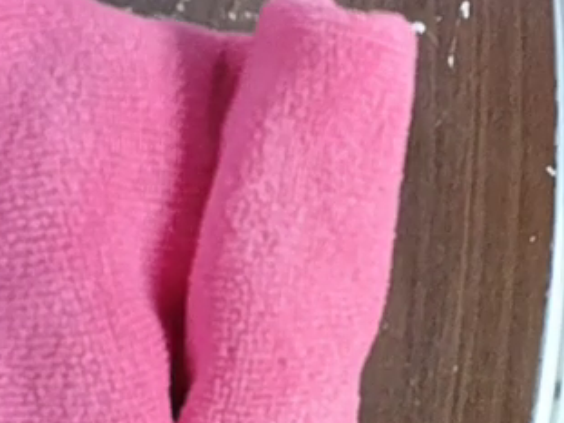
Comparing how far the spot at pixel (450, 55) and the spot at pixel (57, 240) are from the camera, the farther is the spot at pixel (450, 55).
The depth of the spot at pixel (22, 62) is 7.0 centimetres.
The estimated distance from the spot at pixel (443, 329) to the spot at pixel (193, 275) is 9.4 centimetres.
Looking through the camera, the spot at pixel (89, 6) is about 7.7 centimetres away.
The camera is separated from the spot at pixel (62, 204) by 6.9 centimetres.
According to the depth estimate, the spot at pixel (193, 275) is 7.7 centimetres from the camera.
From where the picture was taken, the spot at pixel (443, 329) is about 15.2 centimetres away.
